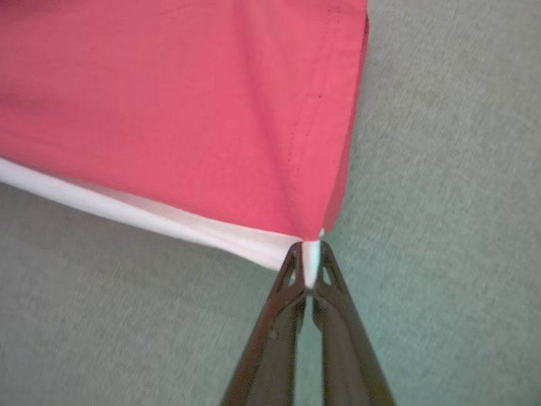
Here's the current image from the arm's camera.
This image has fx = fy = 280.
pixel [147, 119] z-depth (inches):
6
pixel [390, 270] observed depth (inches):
6
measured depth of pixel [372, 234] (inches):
6
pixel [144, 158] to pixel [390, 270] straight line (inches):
6
